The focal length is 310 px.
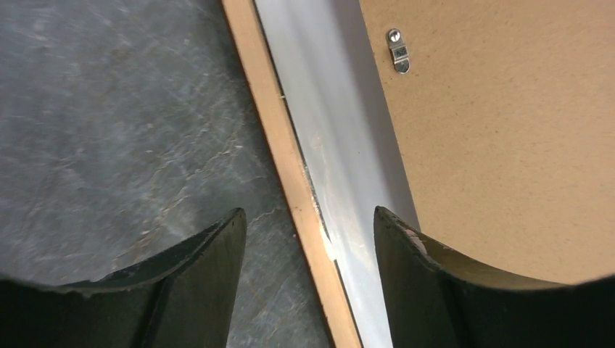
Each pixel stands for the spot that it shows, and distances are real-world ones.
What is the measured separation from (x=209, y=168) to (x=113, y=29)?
0.327 ft

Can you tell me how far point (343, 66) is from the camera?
0.223 metres

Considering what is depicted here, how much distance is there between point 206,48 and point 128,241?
0.132m

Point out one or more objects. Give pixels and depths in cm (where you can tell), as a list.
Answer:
- white sheet [333,130]: 22.4 cm
- board [500,144]

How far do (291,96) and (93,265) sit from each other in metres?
0.165

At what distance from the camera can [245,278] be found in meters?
0.215

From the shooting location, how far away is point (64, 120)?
0.182m

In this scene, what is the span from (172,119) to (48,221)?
0.306ft

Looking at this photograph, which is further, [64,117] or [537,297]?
[64,117]

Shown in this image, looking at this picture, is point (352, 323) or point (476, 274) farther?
point (352, 323)

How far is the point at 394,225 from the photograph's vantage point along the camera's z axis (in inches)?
4.48

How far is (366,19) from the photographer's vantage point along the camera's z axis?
0.730 ft

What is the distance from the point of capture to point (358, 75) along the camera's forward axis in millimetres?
227

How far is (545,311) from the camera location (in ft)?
0.147

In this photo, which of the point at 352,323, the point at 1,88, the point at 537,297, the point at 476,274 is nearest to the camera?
the point at 537,297

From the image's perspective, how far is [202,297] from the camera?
0.089 m

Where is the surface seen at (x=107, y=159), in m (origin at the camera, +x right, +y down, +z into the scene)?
(-0.125, -0.010, 0.189)

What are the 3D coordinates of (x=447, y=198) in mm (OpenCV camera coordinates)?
(104, 18, 240)
